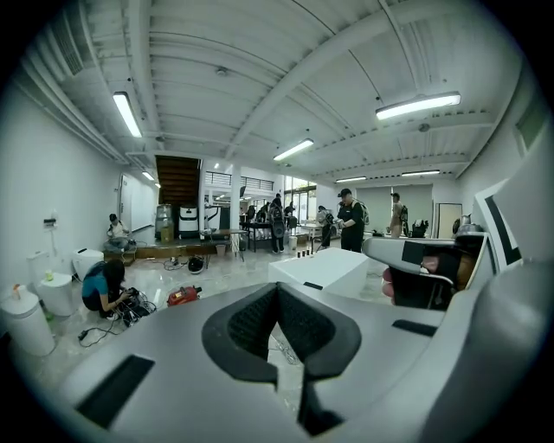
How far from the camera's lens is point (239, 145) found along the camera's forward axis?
8.638 ft

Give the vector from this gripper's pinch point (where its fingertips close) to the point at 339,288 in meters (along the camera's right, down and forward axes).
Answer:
(0.680, 0.703, 1.107)

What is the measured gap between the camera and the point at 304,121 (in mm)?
2020

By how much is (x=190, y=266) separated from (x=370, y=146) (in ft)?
15.38

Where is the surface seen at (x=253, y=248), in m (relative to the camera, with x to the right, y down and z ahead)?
(-0.665, 0.936, 3.872)

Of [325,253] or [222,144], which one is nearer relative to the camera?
[325,253]

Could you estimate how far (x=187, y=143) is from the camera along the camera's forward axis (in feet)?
8.26

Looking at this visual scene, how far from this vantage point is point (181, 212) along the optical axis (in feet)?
11.26

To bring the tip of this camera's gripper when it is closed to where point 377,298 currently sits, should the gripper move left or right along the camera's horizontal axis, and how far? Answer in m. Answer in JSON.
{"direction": "right", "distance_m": 1.480}

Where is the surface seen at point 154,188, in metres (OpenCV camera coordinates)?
(-5.453, -1.345, 4.614)

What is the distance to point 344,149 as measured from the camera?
252.9 centimetres

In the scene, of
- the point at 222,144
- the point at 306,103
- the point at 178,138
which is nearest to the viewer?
the point at 306,103

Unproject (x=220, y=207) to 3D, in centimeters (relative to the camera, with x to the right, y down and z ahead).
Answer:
(-160.8, -31.3, 367.2)

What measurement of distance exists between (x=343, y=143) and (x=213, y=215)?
3.84m

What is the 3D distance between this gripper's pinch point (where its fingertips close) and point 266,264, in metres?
2.90

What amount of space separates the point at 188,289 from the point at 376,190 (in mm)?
6727

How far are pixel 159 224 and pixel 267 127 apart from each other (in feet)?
12.64

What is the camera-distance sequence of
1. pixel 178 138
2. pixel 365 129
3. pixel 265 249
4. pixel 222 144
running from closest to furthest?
pixel 365 129, pixel 178 138, pixel 222 144, pixel 265 249

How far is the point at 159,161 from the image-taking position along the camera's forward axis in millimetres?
2703

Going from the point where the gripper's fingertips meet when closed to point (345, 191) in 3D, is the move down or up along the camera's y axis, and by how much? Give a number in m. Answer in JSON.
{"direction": "up", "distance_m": 0.553}

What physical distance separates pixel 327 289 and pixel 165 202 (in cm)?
499.3

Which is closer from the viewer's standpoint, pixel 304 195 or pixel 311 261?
pixel 311 261

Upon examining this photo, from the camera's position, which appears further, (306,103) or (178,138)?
(178,138)

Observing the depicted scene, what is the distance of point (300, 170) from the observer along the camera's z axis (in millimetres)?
4615

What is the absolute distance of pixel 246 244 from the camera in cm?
391.5

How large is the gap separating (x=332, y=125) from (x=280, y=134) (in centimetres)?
104.9

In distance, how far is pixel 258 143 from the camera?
2.82 metres
